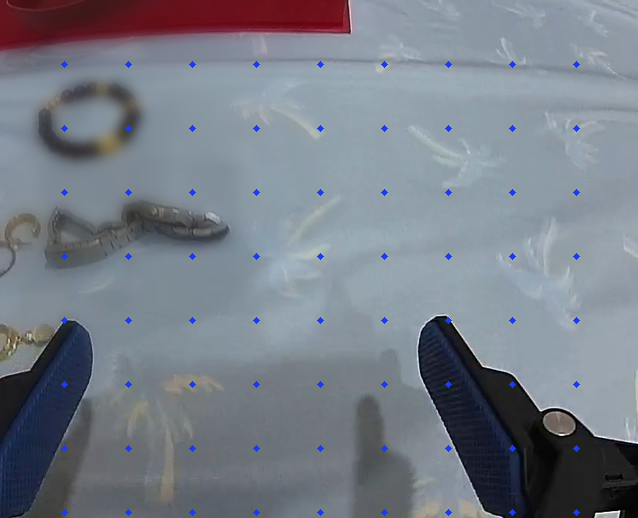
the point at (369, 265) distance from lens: 18.4 cm
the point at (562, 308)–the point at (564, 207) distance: 5.8 cm
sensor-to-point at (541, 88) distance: 26.5 cm
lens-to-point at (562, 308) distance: 17.4 cm
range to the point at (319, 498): 13.2 cm
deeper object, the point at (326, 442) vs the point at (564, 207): The point at (564, 207)
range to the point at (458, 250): 18.9 cm
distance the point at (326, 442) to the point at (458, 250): 9.3 cm
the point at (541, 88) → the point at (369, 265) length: 18.2 cm
